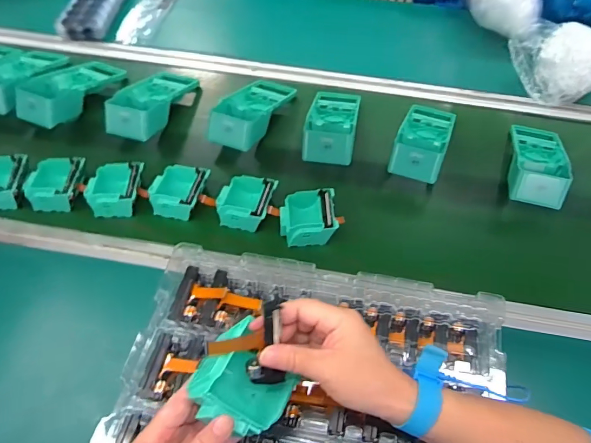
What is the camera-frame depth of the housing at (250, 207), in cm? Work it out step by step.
Edges: (215, 204), (269, 204)
Real span parallel to the image plane: about 7.9 cm
Span in the image = 269 - 215 = 54 px
Focal length: about 400 px
Depth = focal length * real span / span in the image = 400 * 7.9 / 54 = 58.5 cm
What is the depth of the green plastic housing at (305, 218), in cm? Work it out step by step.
Edges: (279, 222), (339, 222)
Real span parallel to the image plane: about 8.6 cm
Span in the image = 339 - 279 = 60 px
Depth = focal length * real span / span in the image = 400 * 8.6 / 60 = 57.3 cm
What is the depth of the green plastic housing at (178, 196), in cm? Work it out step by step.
Edges: (147, 189), (203, 189)
Real span parallel to the image plane: about 8.3 cm
Span in the image = 203 - 147 = 56 px
Depth = focal length * real span / span in the image = 400 * 8.3 / 56 = 59.3 cm
